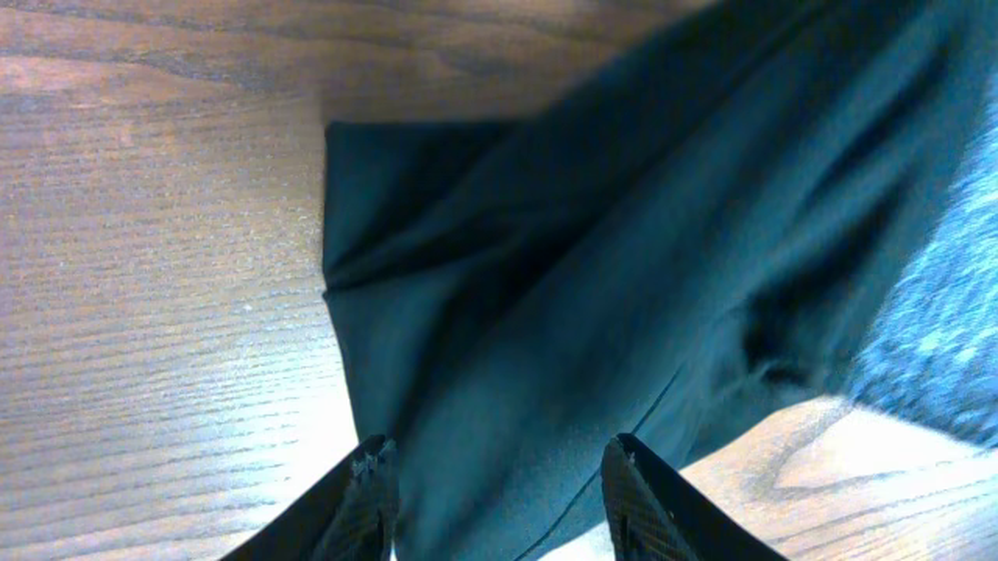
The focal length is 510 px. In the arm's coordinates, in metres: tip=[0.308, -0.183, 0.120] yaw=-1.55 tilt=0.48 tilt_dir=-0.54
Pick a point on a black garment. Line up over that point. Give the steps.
Black garment: pixel (615, 262)
Where the gripper would land: (421, 342)
Error right in the picture ≈ 0.086 m
Error up in the picture ≈ 0.035 m
Picture right, in the arm's axes = (cos(yaw), sin(yaw)) = (cos(-1.55), sin(-1.55)) = (0.021, -1.000)
Picture up, in the arm's axes = (-sin(yaw), cos(yaw)) = (1.000, 0.021)
Move = error right × picture right + error up × picture up = 0.086 × (0.021, -1.000) + 0.035 × (1.000, 0.021) = (0.037, -0.085) m
New position = tip + move = (0.308, -0.183) + (0.037, -0.085) = (0.345, -0.268) m
Distance to move = √(0.037² + (-0.085)²) = 0.093 m
Lined up before moving (within 0.02 m)? 0.093 ≥ 0.02, so no
